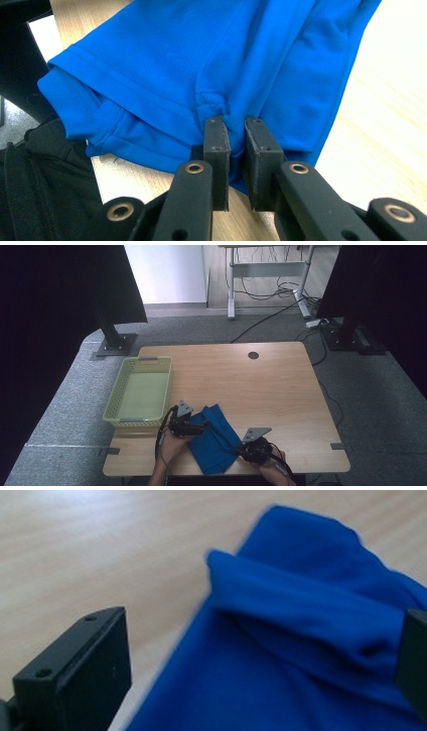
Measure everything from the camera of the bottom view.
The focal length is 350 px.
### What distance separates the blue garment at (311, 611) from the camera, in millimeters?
Approx. 135 mm

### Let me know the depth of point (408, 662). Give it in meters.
Approx. 0.088 m

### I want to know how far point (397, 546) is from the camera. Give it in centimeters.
Approx. 18.6 cm

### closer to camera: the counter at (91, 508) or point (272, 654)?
Point (272, 654)

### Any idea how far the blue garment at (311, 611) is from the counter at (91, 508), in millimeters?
Approx. 138 mm

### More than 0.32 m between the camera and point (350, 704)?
Nope

